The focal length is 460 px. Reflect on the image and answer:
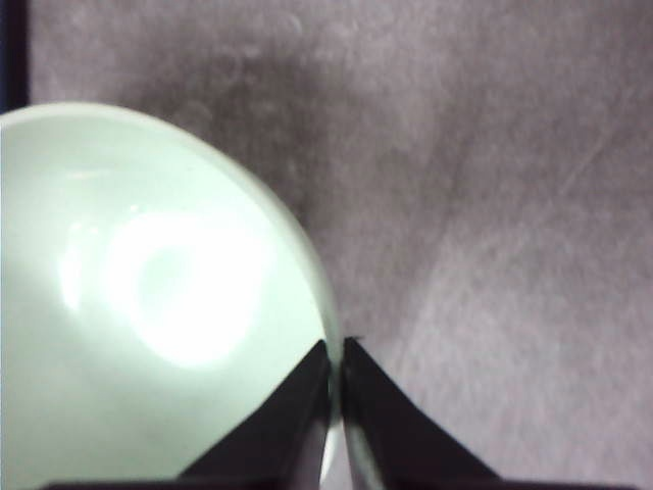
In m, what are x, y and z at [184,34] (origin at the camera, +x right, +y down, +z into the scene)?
(-0.054, -0.075, 0.166)

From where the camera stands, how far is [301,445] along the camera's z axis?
76 mm

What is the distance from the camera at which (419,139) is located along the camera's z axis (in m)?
0.156

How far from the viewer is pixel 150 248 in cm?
15.8

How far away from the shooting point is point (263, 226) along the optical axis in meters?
0.143

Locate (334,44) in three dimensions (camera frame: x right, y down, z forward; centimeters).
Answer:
(0.0, -6.7, 15.7)

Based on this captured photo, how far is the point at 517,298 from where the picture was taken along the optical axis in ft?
0.514

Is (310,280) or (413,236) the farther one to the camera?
(413,236)

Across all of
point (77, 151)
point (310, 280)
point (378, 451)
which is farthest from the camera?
point (77, 151)

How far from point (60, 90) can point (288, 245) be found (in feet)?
0.446

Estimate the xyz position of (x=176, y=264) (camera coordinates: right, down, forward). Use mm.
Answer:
(-55, 7, 160)

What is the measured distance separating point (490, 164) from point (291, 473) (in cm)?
11.8

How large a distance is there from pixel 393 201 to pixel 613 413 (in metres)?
0.103

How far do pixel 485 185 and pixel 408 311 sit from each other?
0.051 m

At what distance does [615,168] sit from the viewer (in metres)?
0.146

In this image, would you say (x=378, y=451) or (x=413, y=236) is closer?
(x=378, y=451)

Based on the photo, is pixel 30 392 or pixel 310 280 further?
pixel 30 392

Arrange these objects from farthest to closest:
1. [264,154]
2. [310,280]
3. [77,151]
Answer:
[264,154] > [77,151] > [310,280]

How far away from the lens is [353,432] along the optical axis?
0.097 metres

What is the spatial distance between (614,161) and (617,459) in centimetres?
10.1

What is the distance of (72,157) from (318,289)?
79 millimetres

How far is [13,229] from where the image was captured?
5.35 inches

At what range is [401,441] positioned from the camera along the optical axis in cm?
7.6
